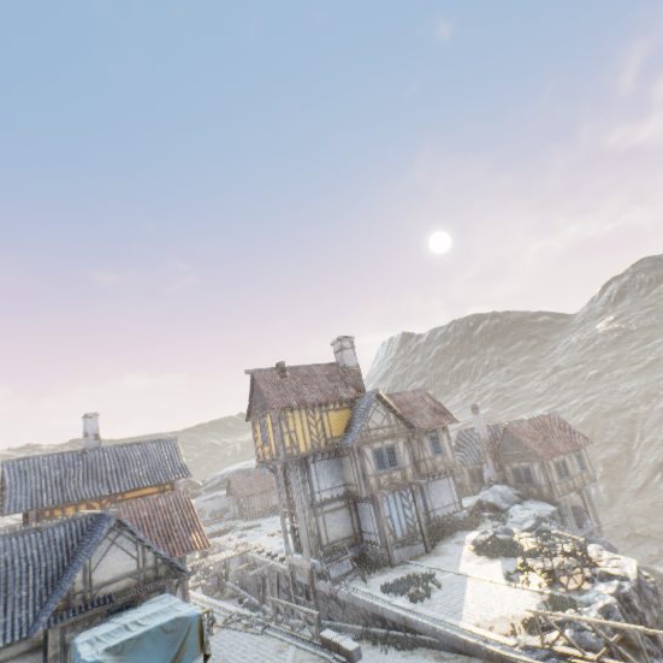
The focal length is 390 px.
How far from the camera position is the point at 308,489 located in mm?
23409

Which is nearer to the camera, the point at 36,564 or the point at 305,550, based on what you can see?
the point at 36,564

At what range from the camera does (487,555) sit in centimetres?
2006

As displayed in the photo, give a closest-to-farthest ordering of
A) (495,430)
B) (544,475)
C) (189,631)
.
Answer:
(189,631) < (544,475) < (495,430)

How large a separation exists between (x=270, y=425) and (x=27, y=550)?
12.6 meters

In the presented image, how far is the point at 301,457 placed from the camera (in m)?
23.4

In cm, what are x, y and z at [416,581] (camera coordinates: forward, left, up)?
(1863, -419, -1252)

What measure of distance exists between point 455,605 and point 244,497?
38.4 metres

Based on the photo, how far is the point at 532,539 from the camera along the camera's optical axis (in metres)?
20.7

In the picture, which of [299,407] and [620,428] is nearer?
[299,407]

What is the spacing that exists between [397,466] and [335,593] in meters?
8.01

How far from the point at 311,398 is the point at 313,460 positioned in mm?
3827

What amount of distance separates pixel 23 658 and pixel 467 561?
19071 mm

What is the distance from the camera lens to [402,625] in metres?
15.4

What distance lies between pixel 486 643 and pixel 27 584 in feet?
51.6

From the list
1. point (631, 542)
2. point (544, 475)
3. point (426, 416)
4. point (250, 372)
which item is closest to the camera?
point (250, 372)

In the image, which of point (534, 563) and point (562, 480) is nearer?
point (534, 563)

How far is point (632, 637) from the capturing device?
1240 centimetres

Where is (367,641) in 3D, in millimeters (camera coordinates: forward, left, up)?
(16806, -1600, -14123)

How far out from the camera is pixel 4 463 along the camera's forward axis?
2146 centimetres

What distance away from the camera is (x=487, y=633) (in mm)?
12771

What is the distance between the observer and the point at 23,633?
37.2ft

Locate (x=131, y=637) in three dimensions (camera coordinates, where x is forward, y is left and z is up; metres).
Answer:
(10.45, 5.71, -8.82)
